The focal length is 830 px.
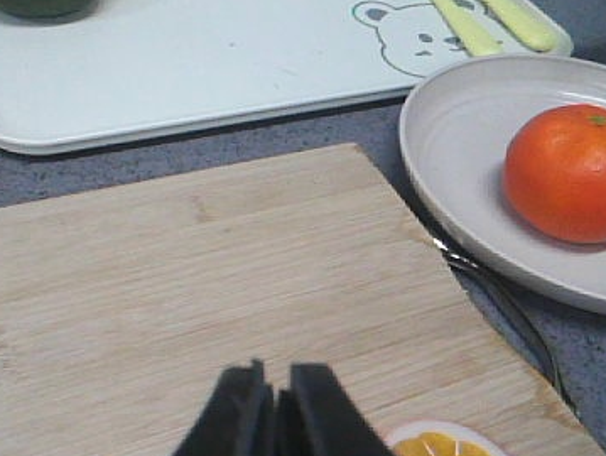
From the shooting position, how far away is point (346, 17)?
547 millimetres

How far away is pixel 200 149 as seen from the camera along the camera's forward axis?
0.43 m

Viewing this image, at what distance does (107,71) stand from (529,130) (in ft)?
0.75

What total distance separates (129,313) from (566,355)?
18.9cm

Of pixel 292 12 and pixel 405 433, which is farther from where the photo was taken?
pixel 292 12

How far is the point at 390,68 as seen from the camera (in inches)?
20.12

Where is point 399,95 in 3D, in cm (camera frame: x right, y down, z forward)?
(5.6, -7.7, 48.2)

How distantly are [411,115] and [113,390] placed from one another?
8.91 inches

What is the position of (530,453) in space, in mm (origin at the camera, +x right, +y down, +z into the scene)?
(83, 82, 307)

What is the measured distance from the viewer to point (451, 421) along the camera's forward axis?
31.2 centimetres

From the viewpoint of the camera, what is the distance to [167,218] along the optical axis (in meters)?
0.37

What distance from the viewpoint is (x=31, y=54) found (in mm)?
461

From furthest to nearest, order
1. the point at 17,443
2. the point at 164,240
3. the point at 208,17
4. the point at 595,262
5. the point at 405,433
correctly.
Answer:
the point at 208,17 > the point at 595,262 > the point at 164,240 > the point at 405,433 > the point at 17,443

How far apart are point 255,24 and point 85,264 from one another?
0.24m

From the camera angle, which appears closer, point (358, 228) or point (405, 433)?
point (405, 433)

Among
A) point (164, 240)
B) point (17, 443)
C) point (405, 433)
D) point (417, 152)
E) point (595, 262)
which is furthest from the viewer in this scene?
point (417, 152)

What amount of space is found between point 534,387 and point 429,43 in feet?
0.92

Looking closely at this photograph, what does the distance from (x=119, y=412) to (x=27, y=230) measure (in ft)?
0.33

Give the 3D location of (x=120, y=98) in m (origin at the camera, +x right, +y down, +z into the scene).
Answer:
(-0.099, -0.070, 0.444)

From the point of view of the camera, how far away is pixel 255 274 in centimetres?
35.1

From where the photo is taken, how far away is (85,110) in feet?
1.42

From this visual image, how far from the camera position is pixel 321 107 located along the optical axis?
460mm
